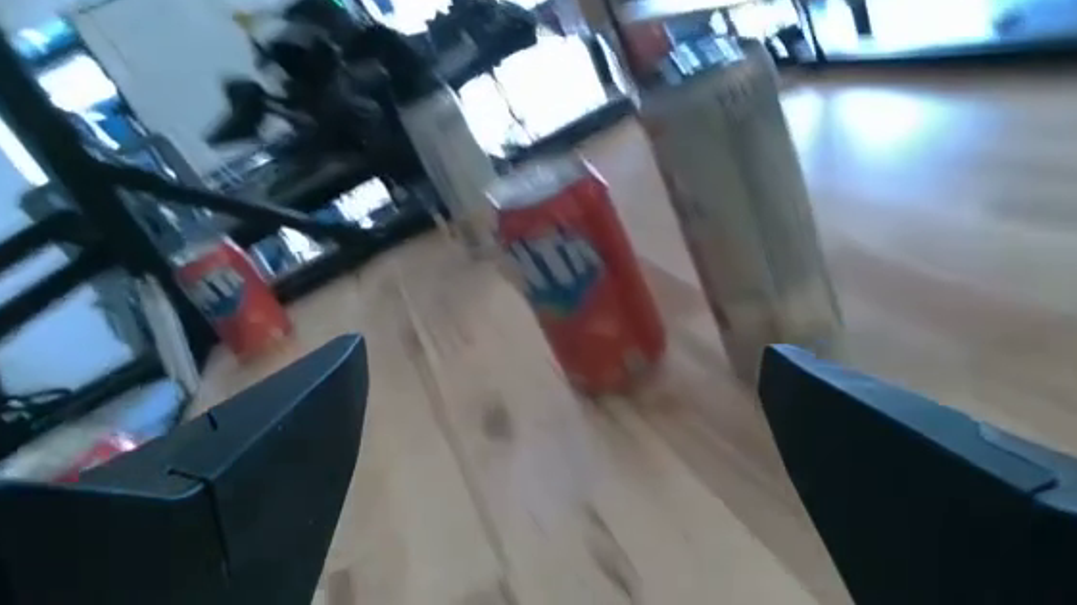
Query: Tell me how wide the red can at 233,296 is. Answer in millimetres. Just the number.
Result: 66
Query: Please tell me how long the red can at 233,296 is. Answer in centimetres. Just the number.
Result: 12.3
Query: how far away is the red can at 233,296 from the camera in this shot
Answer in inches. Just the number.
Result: 24.3
